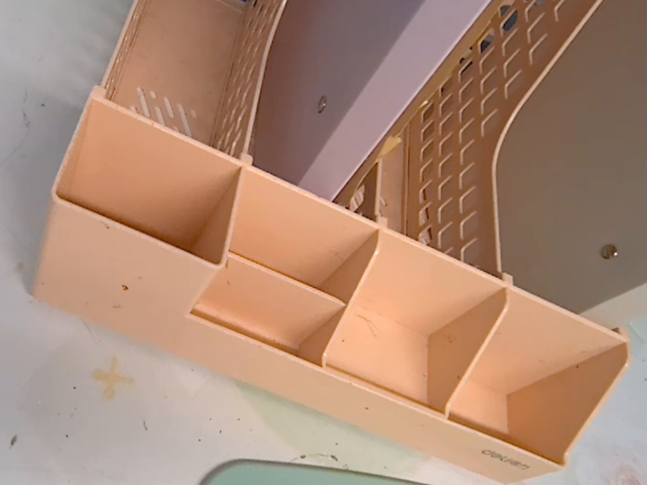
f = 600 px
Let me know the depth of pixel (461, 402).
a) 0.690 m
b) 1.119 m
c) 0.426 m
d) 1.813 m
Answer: c
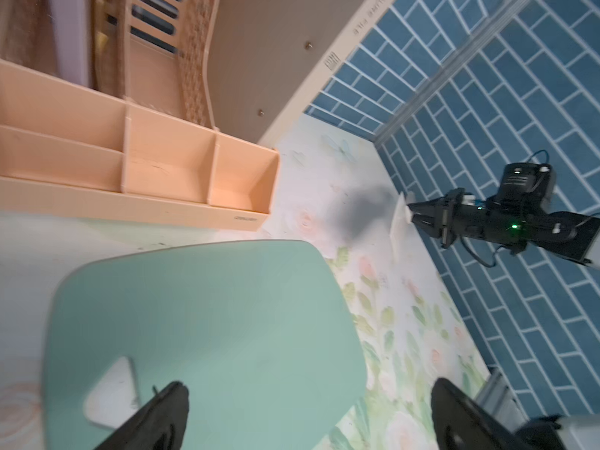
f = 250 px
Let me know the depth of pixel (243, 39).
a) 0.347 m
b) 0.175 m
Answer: a
